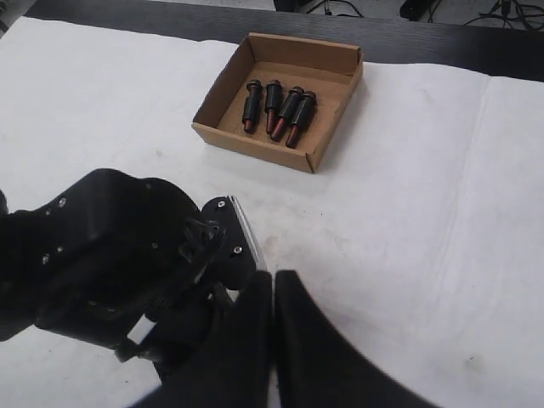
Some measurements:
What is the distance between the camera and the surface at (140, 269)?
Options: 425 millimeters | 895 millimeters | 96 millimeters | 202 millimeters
202 millimeters
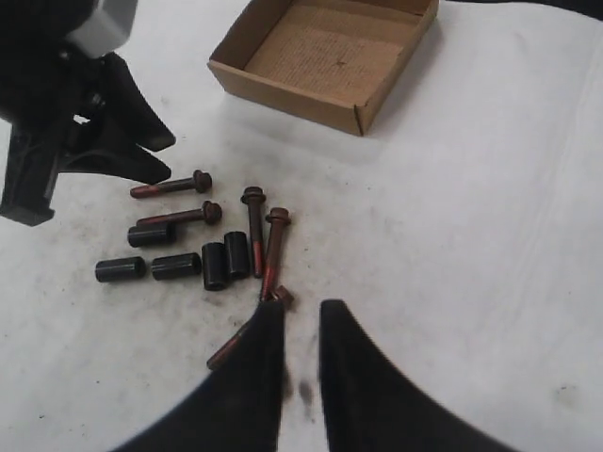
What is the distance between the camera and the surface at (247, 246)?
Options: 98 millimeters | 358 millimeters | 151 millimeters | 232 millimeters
358 millimeters
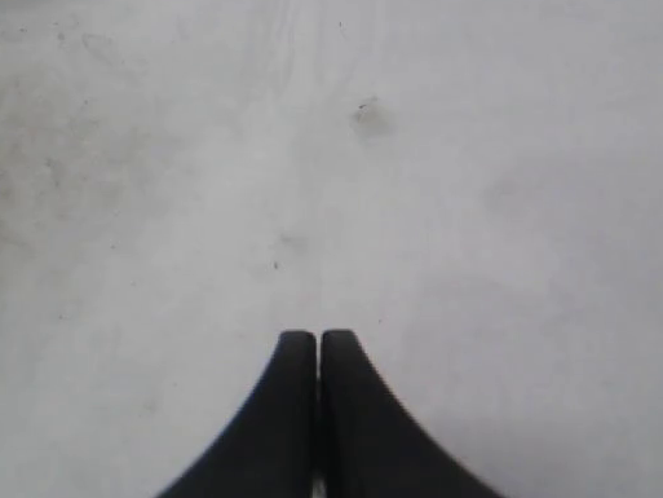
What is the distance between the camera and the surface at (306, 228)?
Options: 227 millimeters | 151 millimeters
227 millimeters
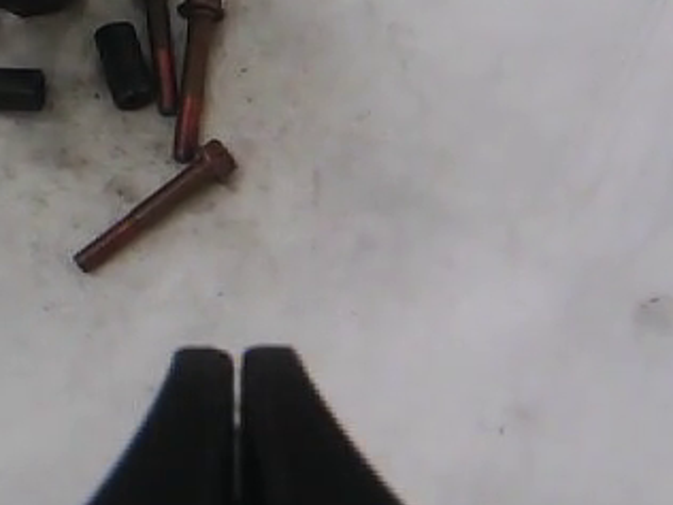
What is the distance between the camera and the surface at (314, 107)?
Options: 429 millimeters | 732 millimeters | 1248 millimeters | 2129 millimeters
429 millimeters
